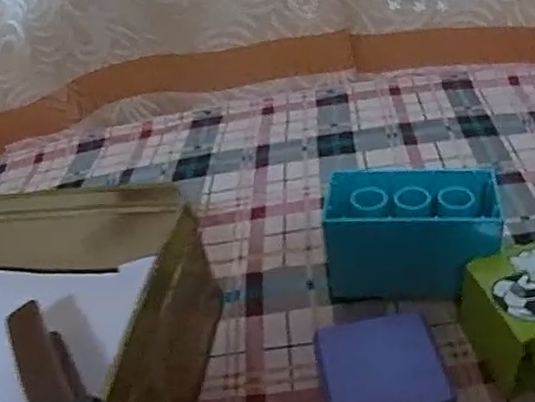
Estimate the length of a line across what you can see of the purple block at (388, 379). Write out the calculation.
Actual span: about 3.8 cm
Endpoints: (324, 394), (443, 367)
Span in pixels = sqrt((443 - 324)^2 + (394 - 367)^2) = 122 px
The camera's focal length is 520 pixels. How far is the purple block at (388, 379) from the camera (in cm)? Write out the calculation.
Depth = focal length * actual span / span in pixels = 520 * 3.8 / 122 = 16.2 cm
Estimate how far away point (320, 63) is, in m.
0.35
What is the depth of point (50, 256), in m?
0.22
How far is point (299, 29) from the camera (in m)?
0.33
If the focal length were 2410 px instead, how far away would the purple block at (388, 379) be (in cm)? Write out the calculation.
Depth = focal length * actual span / span in pixels = 2410 * 3.8 / 122 = 75.1 cm
